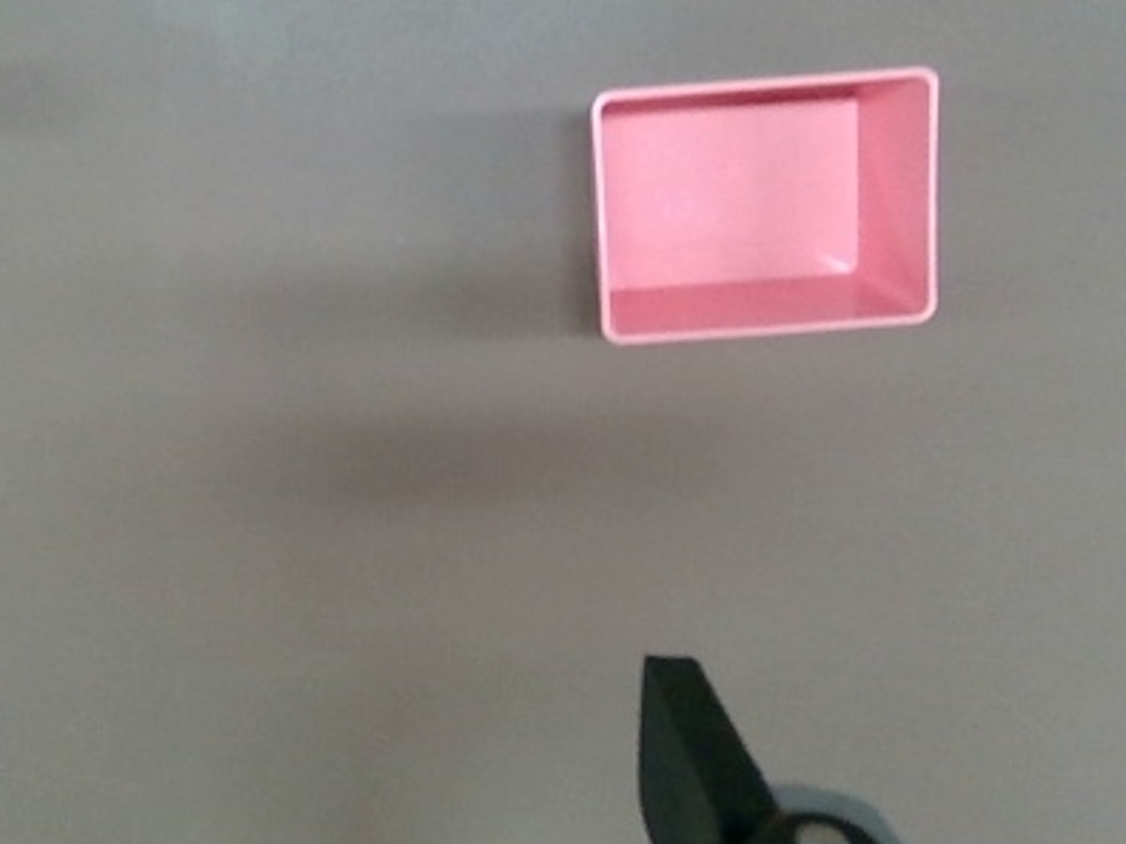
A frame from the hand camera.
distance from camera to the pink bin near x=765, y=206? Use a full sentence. Seen from the camera, the pink bin near x=765, y=206 lies at a depth of 54 cm.
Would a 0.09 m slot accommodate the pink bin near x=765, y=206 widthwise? No.
